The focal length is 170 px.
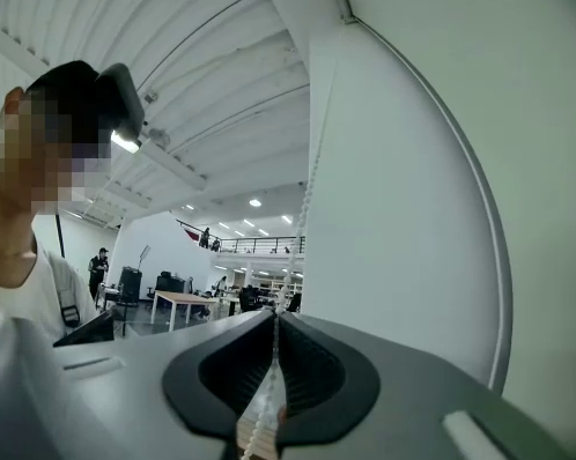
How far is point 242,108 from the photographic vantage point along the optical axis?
123.9cm

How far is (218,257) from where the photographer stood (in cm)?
444.6

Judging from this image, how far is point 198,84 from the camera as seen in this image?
1.01m

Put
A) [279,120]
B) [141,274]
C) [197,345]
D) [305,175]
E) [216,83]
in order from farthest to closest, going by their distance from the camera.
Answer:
[141,274] > [305,175] > [279,120] > [216,83] > [197,345]

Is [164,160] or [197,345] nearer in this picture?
[197,345]

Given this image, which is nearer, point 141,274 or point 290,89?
point 290,89

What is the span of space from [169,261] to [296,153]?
4222 mm

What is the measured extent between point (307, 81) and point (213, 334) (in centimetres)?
145.2

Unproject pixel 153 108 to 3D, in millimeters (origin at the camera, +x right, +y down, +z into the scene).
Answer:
(-1216, -1124, 1141)

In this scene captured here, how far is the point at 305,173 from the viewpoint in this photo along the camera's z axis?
1662mm

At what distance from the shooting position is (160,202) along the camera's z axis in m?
2.68

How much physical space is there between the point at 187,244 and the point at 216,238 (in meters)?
0.92

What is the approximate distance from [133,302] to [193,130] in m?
4.21

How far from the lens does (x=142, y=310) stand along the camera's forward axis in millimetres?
3138

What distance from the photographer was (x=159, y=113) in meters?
1.21

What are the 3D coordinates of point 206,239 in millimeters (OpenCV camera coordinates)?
(-2125, 257, 4279)

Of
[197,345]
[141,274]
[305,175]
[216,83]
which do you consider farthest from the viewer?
[141,274]

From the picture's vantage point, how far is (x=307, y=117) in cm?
130.4

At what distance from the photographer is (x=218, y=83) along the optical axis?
1.02 meters

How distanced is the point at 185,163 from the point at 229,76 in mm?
1334

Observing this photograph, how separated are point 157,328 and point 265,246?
3059mm

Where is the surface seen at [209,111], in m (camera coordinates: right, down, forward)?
(-0.665, -1.031, 1.258)

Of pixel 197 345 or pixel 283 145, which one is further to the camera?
pixel 283 145
